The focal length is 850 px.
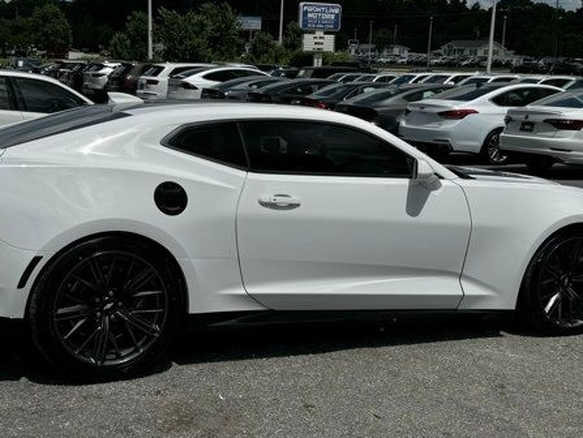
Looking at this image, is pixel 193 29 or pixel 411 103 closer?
pixel 411 103

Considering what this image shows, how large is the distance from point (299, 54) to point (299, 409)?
164ft

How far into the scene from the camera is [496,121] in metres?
15.5

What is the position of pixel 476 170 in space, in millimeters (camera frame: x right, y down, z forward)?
(1270, -335, 5905)

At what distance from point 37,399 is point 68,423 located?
34 cm

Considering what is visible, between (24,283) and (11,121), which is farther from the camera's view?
(11,121)

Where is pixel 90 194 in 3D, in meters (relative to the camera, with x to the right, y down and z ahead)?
(-1.02, -0.12, 4.24)

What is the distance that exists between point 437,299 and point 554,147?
9452 mm

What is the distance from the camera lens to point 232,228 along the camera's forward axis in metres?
4.55

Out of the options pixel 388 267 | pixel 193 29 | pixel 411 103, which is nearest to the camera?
pixel 388 267

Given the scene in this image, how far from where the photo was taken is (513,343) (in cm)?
544

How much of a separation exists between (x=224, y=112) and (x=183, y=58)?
4523 cm

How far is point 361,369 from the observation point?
4828mm

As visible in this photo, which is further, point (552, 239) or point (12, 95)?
point (12, 95)

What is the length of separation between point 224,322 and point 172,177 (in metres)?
0.85

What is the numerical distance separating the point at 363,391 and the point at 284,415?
0.54 meters

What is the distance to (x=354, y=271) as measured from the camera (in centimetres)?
490

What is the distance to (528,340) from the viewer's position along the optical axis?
5500mm

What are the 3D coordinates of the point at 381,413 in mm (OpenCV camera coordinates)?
(448, 973, 4233)

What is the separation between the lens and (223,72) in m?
24.8

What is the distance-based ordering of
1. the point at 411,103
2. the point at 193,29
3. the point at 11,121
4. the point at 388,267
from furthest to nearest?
the point at 193,29
the point at 411,103
the point at 11,121
the point at 388,267

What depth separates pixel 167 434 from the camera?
3870mm

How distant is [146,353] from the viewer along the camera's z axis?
447 cm
